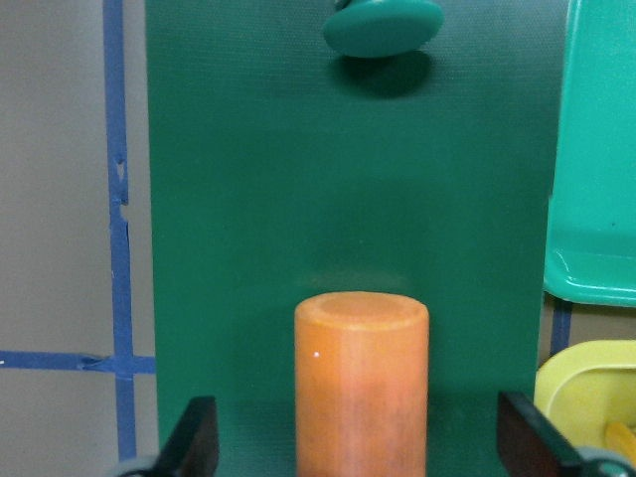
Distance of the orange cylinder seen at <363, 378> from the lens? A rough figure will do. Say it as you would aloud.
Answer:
fourteen centimetres
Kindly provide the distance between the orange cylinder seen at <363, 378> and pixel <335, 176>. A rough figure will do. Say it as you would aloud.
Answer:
seven centimetres
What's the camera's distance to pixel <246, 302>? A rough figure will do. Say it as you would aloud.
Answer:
eighteen centimetres
